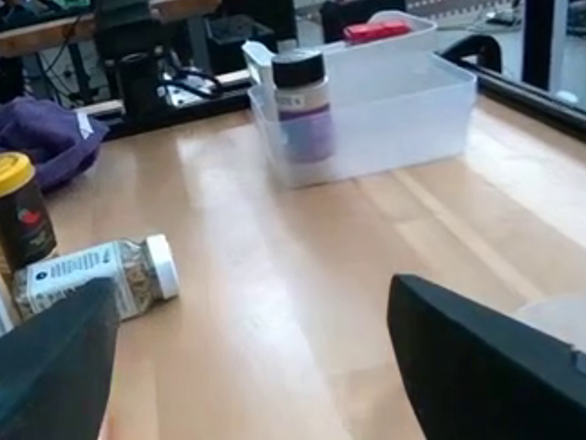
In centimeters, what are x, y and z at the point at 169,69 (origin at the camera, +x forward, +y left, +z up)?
(82.0, 18.0, 21.7)

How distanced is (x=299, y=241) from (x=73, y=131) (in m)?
0.30

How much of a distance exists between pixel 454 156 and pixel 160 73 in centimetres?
38.8

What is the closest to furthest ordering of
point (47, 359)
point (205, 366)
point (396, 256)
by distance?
point (47, 359) < point (205, 366) < point (396, 256)

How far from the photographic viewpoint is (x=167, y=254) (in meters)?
0.39

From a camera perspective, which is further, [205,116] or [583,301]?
[205,116]

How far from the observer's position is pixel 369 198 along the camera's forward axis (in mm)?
510

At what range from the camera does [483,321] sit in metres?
0.09

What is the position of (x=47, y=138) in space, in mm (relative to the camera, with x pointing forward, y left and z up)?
(600, 268, 89)

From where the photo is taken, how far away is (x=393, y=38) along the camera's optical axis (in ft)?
2.08

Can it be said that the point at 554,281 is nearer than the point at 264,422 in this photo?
No

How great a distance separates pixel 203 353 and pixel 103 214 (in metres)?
0.24

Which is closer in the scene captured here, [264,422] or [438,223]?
[264,422]

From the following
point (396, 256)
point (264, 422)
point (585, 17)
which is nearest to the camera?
point (264, 422)

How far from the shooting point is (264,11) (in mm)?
3243

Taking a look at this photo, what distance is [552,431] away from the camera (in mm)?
69

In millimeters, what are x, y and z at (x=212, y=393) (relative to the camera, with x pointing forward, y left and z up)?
(334, 47, -99)

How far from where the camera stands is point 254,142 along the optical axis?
65.3 cm

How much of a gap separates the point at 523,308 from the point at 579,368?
31.7 cm

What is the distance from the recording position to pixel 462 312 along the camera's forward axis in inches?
3.58

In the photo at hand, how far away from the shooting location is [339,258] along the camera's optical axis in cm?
43.8

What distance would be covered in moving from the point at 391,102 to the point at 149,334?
0.29 m

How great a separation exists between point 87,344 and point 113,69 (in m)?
0.69
